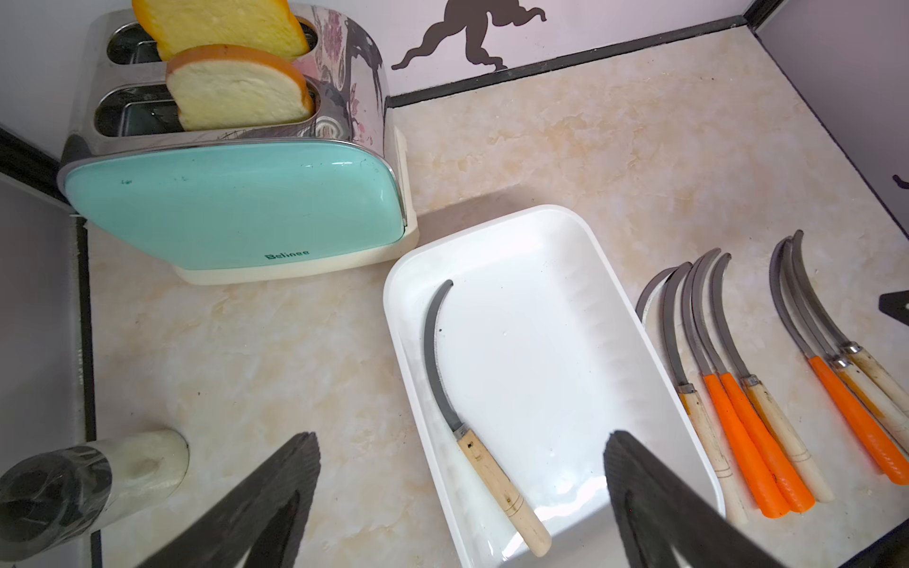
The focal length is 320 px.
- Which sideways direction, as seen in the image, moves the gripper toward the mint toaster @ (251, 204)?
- Left
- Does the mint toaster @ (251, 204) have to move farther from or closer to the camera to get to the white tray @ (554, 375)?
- Farther
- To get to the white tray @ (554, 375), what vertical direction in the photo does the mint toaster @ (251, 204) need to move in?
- Down
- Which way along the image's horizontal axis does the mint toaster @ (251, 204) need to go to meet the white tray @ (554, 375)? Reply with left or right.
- Right
